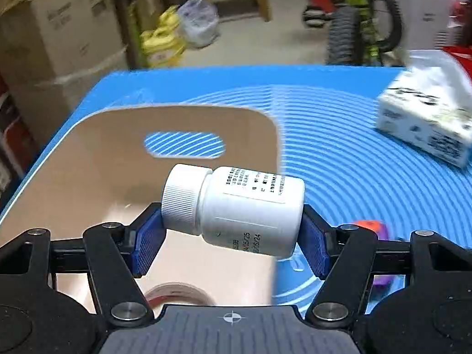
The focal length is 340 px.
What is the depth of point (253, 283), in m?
0.282
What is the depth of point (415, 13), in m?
1.218
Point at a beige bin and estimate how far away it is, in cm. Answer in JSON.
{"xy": [105, 159], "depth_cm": 33.6}
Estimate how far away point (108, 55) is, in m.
1.111
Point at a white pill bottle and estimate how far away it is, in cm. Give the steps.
Pixel: (234, 210)
Opposite edges: (162, 193), (300, 221)
Size in pixels = √((300 - 162)² + (221 - 193)²) = 141 px
True size ≈ 5.1 cm
Depth = focal length × true size / size in pixels = 340 × 5.1 / 141 = 12.3 cm
